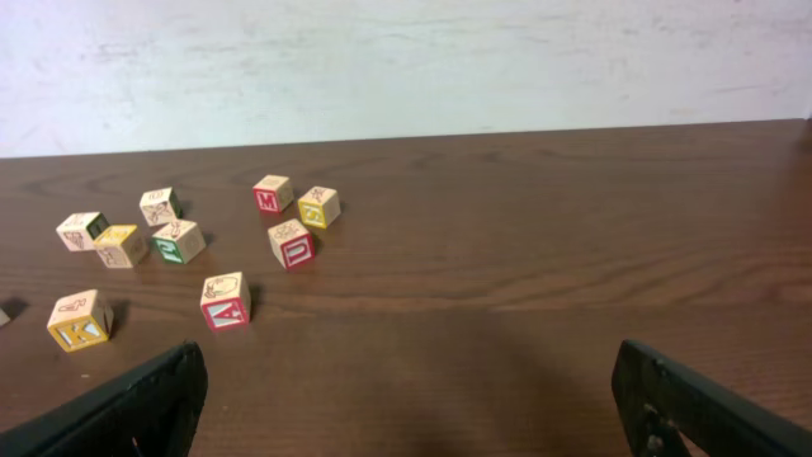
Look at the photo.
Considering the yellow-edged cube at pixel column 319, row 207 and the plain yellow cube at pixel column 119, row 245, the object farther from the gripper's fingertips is the plain yellow cube.
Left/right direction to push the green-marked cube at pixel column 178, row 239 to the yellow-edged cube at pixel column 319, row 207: right.
